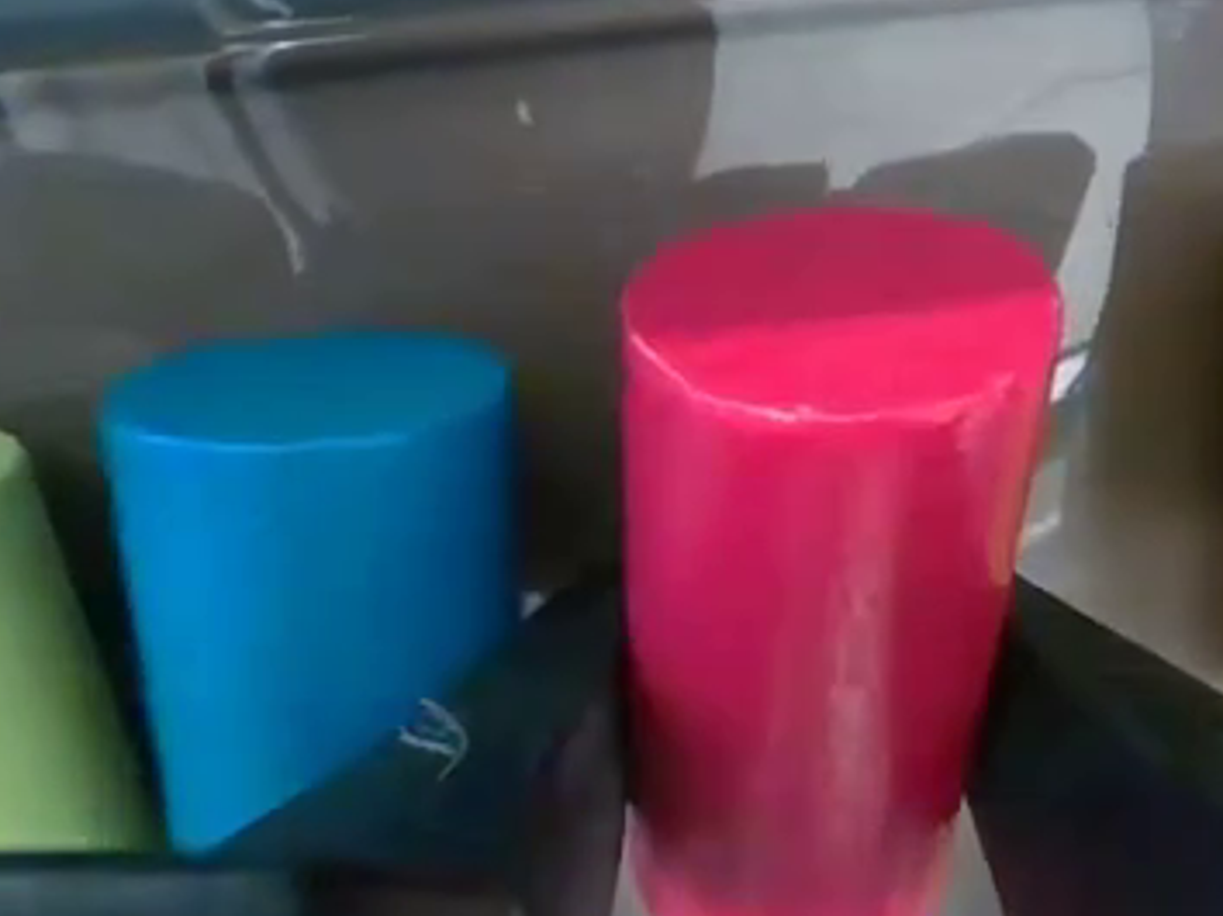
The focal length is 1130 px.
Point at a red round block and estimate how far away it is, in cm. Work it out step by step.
Location: (844, 326)
Edge pixels: (630, 604), (1007, 604)
Size in pixels = 1007 − 630 = 377 px
Actual size ≈ 2.7 cm
Distance from the camera = focal length × actual size / size in pixels = 1130 × 2.7 / 377 = 8.1 cm
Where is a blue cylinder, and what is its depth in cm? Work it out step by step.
Location: (309, 451)
Edge pixels: (134, 609), (512, 545)
Size in pixels = √((512 − 134)² + (609 − 545)²) = 383 px
Actual size ≈ 2.8 cm
Distance from the camera = focal length × actual size / size in pixels = 1130 × 2.8 / 383 = 8.3 cm
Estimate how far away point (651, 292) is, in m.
0.081
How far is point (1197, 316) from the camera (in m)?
0.117
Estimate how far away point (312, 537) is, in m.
0.077
